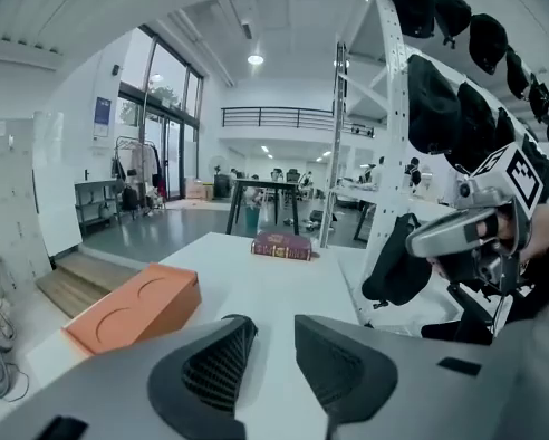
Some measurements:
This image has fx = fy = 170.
1. From this vantage point, how far off is the spot at (238,182)? In metres, please.
1.51
2. The spot at (116,172) is how far from the camera? In metres, please.
2.28
3. 9 m: is the spot at (231,133) farther than that from the camera?
No
4. What depth would a depth sensor at the camera report for the spot at (150,226)? In metres, please.
2.38
5. Of the spot at (124,159) and the spot at (315,143), is the latter farther from the camera?
Yes
